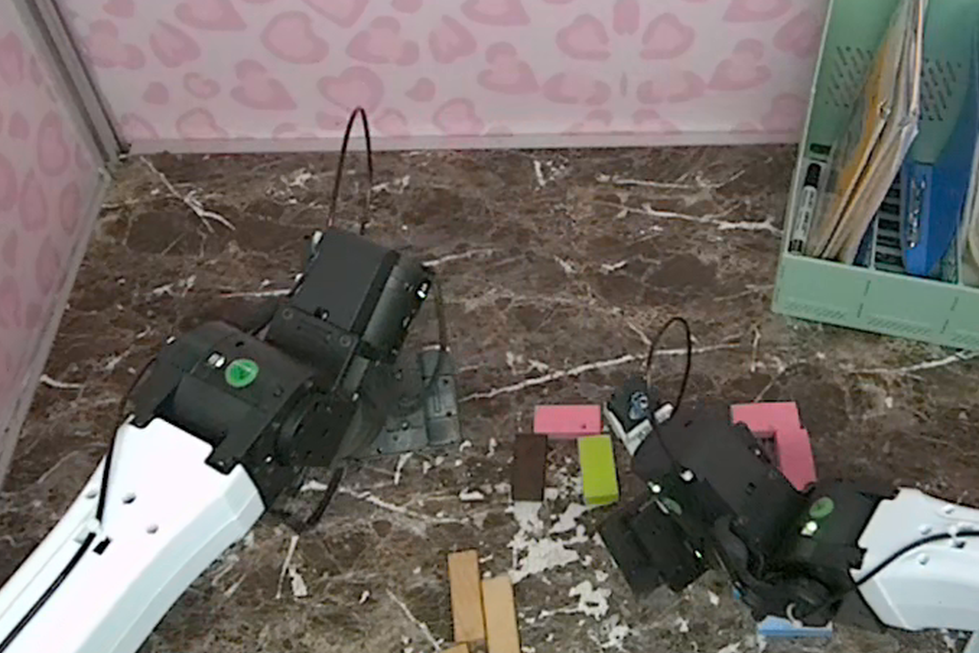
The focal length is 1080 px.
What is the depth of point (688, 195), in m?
1.188
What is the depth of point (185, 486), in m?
0.473
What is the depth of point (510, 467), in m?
0.971
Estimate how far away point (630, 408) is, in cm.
76.9
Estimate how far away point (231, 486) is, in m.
0.480
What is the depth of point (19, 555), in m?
0.934
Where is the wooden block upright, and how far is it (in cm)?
(464, 571), 90.6 cm
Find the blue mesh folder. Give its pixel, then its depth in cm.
(933, 200), 117.2 cm
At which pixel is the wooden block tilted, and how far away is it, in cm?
(498, 600), 89.4 cm
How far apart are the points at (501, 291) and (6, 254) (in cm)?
49.7
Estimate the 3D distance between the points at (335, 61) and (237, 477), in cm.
78.0
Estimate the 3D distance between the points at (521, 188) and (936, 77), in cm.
45.9
